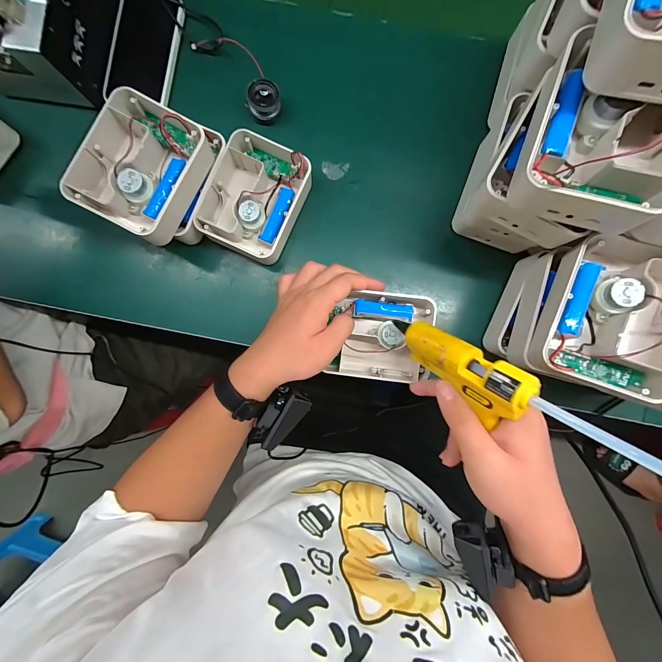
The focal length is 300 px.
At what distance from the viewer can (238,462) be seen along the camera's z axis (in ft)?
1.788

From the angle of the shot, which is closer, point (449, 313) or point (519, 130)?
point (519, 130)

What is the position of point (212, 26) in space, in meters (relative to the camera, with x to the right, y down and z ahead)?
(-0.149, -0.382, 0.382)

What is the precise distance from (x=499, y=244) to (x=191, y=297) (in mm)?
394

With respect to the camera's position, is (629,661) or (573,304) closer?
(573,304)

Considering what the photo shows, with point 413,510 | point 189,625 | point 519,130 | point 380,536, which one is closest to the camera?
point 189,625

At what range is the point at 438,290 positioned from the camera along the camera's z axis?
15.17 inches

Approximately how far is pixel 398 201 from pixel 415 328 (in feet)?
0.613

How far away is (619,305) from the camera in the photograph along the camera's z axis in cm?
26.1

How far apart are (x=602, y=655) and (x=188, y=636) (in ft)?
1.200

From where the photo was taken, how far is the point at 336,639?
205 mm

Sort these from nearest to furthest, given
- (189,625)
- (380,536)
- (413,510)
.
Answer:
(189,625) → (380,536) → (413,510)

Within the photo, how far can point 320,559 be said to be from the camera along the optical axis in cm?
27.1

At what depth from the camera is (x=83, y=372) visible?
0.467 m

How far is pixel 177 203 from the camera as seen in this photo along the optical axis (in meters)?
0.318

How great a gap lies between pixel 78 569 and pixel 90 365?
1.064 ft

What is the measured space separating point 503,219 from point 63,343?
61.5 cm

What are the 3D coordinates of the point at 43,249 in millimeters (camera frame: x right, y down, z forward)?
(-383, -108, 405)

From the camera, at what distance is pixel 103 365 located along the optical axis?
50.3 cm

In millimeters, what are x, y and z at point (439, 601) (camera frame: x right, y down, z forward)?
(92, 230, 258)

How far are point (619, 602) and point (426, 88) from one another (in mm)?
1862

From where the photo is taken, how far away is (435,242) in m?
0.385
